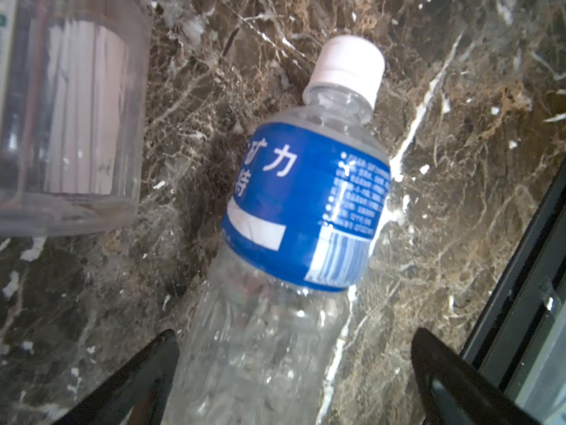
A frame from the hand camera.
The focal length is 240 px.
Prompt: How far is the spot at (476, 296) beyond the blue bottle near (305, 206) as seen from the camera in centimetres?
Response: 8.5 centimeters

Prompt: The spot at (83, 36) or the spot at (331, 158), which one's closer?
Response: the spot at (331, 158)

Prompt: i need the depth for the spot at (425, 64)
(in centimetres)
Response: 14.7 centimeters

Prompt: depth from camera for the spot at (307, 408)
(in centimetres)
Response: 14.2 centimeters

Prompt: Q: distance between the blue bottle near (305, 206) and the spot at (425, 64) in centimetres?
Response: 14.0 centimeters

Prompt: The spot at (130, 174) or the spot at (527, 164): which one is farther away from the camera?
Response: the spot at (527, 164)

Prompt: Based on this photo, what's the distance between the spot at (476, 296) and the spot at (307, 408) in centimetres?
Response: 13.2 centimeters

